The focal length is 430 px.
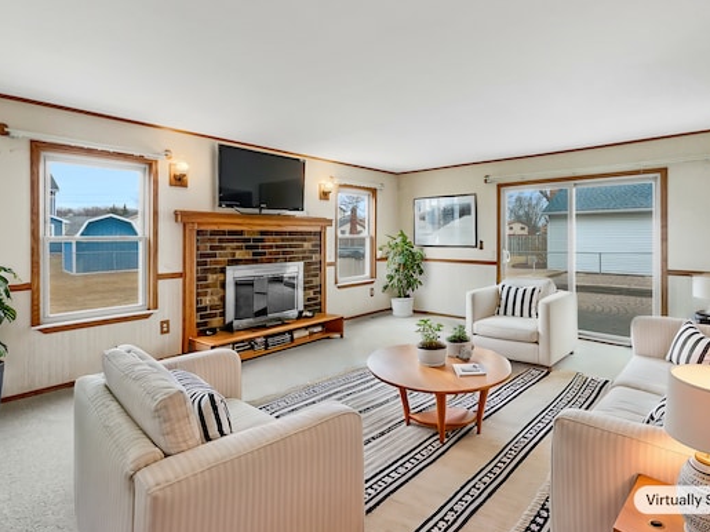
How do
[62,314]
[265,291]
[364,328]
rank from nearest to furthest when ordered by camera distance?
[62,314] → [265,291] → [364,328]

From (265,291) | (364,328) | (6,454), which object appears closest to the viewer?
(6,454)

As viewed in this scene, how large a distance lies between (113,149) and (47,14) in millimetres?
1779

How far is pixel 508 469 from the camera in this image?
2.32 meters

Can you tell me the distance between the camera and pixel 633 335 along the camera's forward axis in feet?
10.3

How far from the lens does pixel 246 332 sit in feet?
14.5

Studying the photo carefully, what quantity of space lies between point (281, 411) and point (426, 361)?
3.53 ft

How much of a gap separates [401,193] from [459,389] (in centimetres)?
484

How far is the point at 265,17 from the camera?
210 cm

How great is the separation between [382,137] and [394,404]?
106 inches

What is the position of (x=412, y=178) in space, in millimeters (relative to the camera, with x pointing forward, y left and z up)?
(6776, -913, 1389)

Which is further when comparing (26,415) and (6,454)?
(26,415)

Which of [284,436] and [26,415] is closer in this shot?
[284,436]

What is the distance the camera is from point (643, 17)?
212 centimetres

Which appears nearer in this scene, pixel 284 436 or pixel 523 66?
pixel 284 436

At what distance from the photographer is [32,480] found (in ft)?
7.31

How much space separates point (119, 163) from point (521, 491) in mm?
3978

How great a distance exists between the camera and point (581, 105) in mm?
3460

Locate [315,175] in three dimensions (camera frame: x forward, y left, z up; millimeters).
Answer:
(5586, 526, 1183)

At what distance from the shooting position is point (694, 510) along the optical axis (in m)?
1.13

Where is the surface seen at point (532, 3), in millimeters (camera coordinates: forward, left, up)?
(1979, -823, 1217)

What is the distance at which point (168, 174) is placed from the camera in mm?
4128

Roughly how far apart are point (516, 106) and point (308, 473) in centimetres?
322
